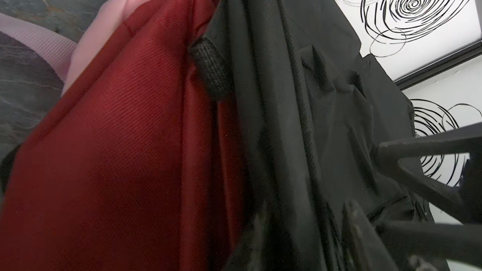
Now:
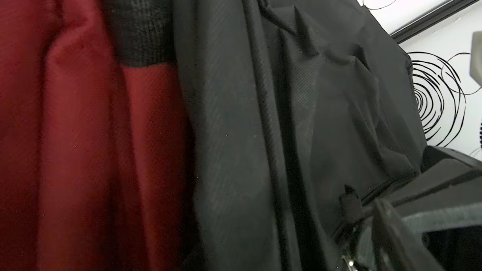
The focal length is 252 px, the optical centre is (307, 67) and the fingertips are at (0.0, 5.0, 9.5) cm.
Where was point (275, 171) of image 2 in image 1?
[315, 177]
